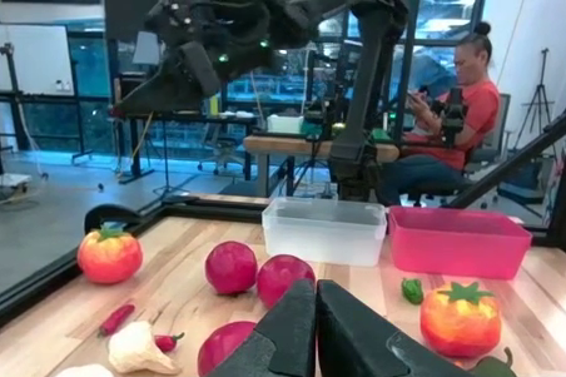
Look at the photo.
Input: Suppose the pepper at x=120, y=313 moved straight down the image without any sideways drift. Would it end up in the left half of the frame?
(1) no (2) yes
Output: 2
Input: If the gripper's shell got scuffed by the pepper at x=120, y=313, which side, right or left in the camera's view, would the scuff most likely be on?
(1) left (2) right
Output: 1
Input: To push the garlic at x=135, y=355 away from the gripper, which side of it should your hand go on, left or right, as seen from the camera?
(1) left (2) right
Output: 2
